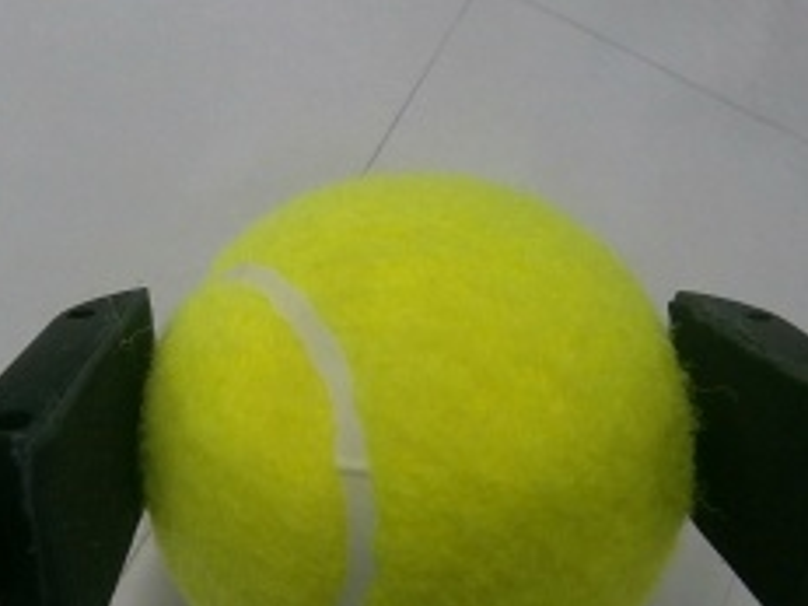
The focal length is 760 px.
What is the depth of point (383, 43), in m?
0.15
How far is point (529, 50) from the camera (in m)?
0.16
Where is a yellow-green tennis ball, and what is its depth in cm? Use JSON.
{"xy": [417, 408], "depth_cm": 7.6}
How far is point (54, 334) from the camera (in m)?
0.09
